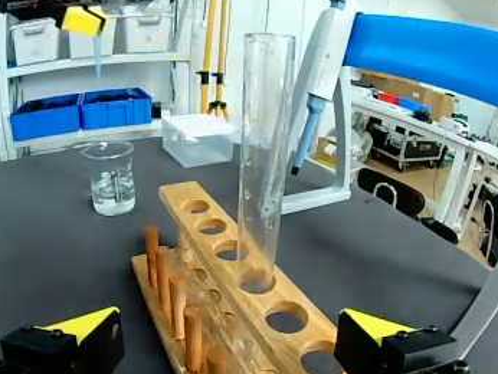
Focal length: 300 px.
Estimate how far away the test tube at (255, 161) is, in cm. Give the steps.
Actual span: about 2.1 cm
Opposite edges: (238, 161), (287, 163)
Span in pixels = sqrt((287 - 238)^2 + (163 - 161)^2) = 49 px
Distance = focal length * actual span / span in pixels = 300 * 2.1 / 49 = 12.9 cm
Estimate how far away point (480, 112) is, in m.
3.957
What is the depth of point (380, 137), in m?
2.957
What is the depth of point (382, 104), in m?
1.741
